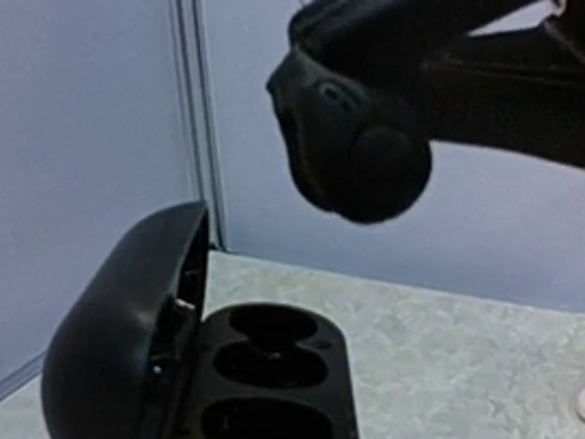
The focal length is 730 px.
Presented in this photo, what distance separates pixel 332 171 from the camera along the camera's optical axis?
93 mm

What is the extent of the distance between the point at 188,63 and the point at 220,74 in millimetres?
46

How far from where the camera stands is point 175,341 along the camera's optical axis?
0.10 metres

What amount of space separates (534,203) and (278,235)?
36.4cm

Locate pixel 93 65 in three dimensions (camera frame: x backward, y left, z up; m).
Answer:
(-0.815, 0.230, 0.178)

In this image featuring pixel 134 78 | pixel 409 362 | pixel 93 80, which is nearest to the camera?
pixel 409 362

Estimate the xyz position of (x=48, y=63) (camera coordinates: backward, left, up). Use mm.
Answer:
(-753, 265, 168)

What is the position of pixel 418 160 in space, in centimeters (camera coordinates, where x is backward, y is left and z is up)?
(-9.5, -1.7, 0.8)

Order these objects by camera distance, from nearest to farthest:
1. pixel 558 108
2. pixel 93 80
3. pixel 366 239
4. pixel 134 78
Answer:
pixel 558 108 → pixel 93 80 → pixel 134 78 → pixel 366 239

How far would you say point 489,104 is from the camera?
109mm

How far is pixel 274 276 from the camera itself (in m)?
0.92

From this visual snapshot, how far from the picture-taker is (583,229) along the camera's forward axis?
0.81 meters

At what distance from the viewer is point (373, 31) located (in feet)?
0.30

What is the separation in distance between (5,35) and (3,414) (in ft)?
1.26

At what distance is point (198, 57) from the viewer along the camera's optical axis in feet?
3.18

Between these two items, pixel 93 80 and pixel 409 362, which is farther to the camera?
pixel 93 80

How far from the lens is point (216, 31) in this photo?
3.112ft

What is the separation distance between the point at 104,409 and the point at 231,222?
0.98m

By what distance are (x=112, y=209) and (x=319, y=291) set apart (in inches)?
10.65

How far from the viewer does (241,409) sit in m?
0.09

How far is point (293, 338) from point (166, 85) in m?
0.88

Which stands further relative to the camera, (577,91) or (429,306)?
(429,306)

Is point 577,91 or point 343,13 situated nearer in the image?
point 343,13
